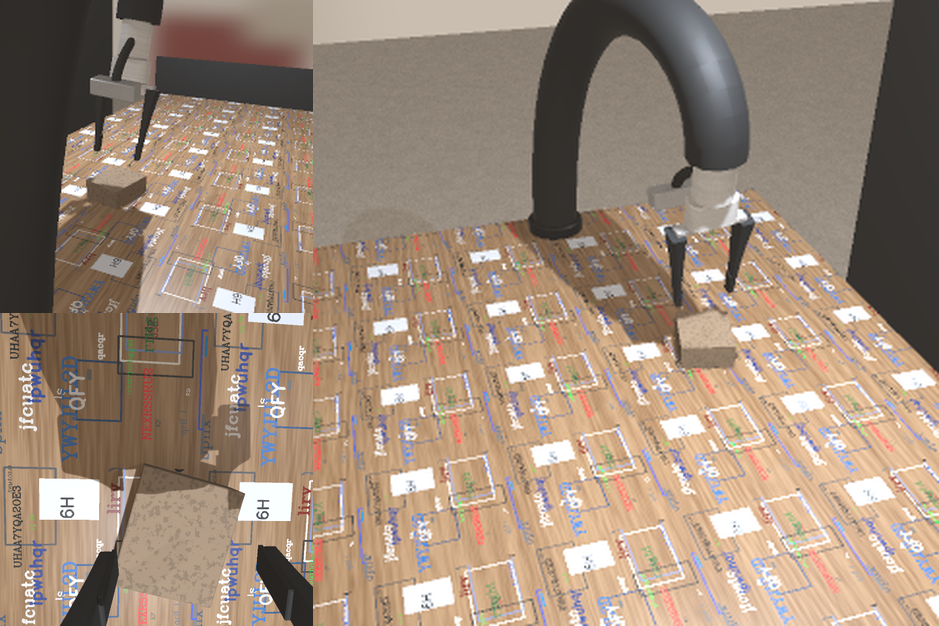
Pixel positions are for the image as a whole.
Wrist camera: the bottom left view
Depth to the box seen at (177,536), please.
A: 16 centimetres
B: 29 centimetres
A
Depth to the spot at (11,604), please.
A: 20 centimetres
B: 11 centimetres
A
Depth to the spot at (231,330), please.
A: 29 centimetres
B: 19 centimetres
B
